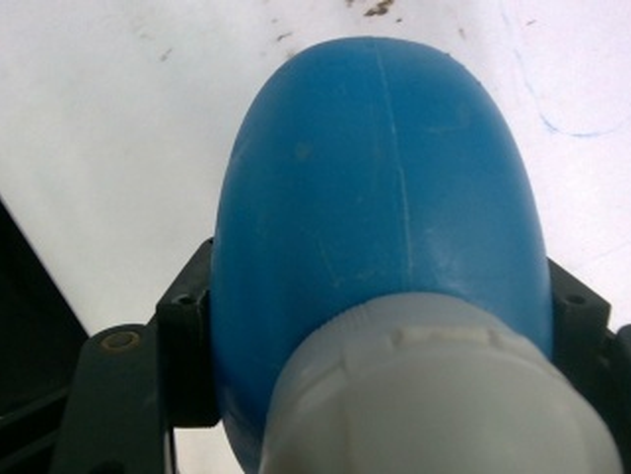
Query: Let me check the distance from the blue bottle @ [381, 198] to the spot at [480, 293]. No need to be exact. Don't use digits.
Result: Twenty-two millimetres
Query: What is the direct line distance between the spot at [229, 139] and the spot at [188, 413]? No need to be exact. Don't use digits.
Result: One hundred eighty-five millimetres
Query: Let me check the distance from the spot at [103, 232] to the spot at [336, 243]. No need to be exact. Don't use digits.
Result: Two hundred twenty-two millimetres
Query: Estimate the distance that separates the spot at [117, 236] and the spot at [28, 309]. No need to be exact. Don't use digits.
Result: One hundred seventy-one millimetres
